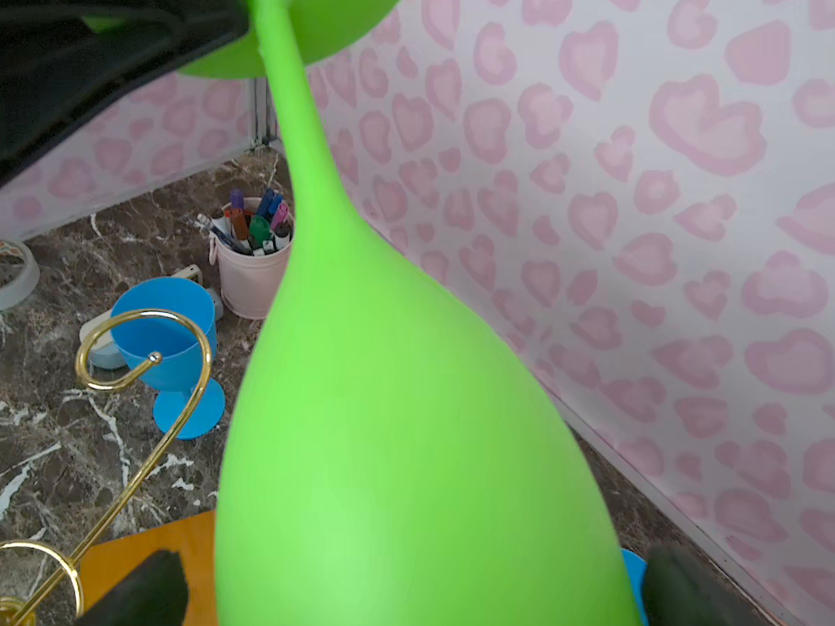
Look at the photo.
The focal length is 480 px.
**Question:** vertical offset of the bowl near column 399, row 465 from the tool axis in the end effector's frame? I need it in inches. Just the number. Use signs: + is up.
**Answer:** 1.5

